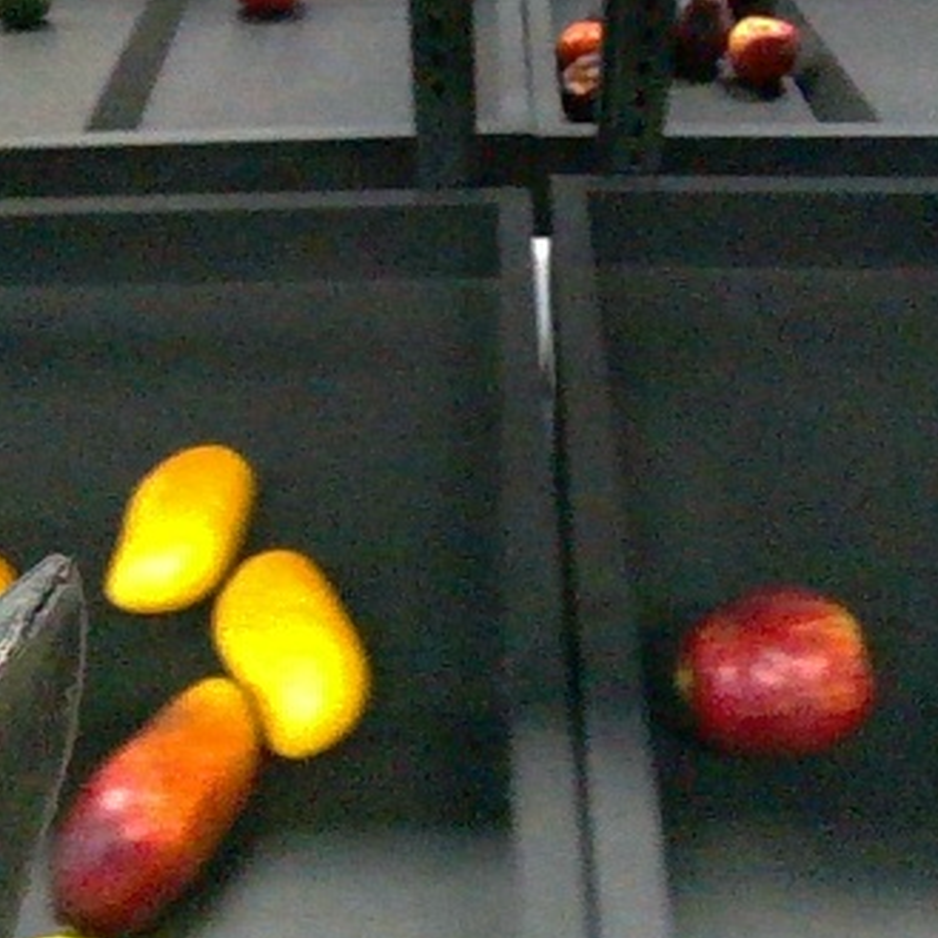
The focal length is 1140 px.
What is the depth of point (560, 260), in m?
0.808
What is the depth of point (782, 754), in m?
0.521
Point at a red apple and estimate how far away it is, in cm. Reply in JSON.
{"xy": [774, 674], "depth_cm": 51.8}
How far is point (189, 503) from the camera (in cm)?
64.9
